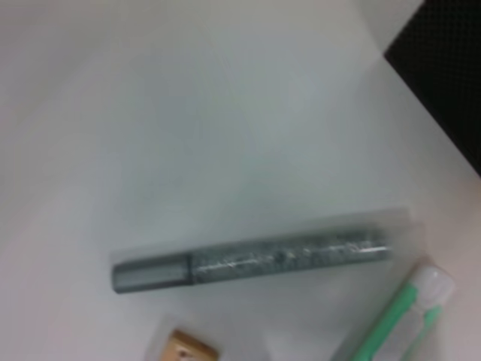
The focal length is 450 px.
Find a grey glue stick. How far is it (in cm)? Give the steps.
Position in the image: (278, 256)
Edges: (112, 277), (389, 240)
Size in the image = sqrt((389 - 112)^2 + (277 - 240)^2) = 279 px
Physical size: about 11.6 cm
Distance from the camera = focal length * physical size / size in the image = 450 * 11.6 / 279 = 18.7 cm
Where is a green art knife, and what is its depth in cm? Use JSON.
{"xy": [398, 316], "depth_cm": 18.3}
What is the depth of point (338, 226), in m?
0.197
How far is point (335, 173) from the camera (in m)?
0.199
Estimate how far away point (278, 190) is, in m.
0.199
